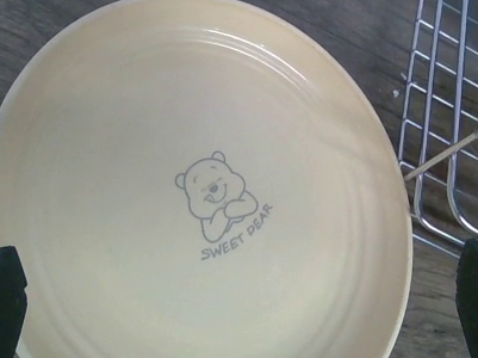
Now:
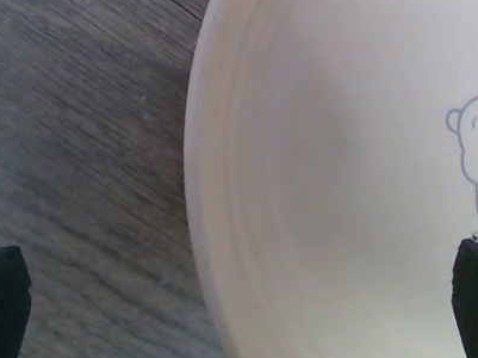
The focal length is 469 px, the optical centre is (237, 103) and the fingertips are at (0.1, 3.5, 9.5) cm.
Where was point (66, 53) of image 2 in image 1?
out of view
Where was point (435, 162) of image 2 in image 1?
[170, 210]
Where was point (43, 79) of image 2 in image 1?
out of view
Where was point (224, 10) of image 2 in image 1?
[0, 141]
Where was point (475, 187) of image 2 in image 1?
[200, 221]
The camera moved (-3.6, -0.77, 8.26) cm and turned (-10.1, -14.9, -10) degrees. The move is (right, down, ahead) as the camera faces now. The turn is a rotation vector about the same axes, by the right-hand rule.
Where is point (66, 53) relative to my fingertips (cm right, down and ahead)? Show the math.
Same point in image 1: out of view, so can't triangulate
Depth by eye: about 14.0 cm
Right of the camera = (x - centre x) * depth / focal length = (66 - 237) * 14.0 / 469 = -5.1 cm
Down from the camera = (y - centre y) * depth / focal length = (53 - 103) * 14.0 / 469 = -1.5 cm
From the fingertips = (right, down, depth) - fingertips = (-5.1, -1.5, 14.0) - (0.1, 3.5, 9.5) = (-5.2, -5.0, 4.5) cm
Between the fingers? no
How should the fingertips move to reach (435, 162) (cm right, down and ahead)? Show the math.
Same point in image 1: (170, 210)
Lens distortion: small
With the camera's turn undone = (170, 210) rotated by (10.1, 14.9, 10) degrees = (283, 123)
Parallax in x = 283 - 435 = -152 px
Pixels from centre = 283 - 237 = 46 px
Depth = (focal length * move right - pixels from centre * move ahead) / parallax = (469 * (-3.6) - 46 * 8.26) / (-152) = (-1688.4 - 379.96) / (-152) = -2068.36 / (-152) = 13.6 cm
Right of the camera = (x - centre x) * depth / focal length = (435 - 237) * 13.6 / 469 = 5.7 cm
Down from the camera = (y - centre y) * depth / focal length = (162 - 103) * 13.6 / 469 = 1.7 cm
From the fingertips = (right, down, depth) - fingertips = (5.7, 1.7, 13.6) - (0.1, 3.5, 9.5) = (5.6, -1.8, 4.1) cm
Between the fingers? no
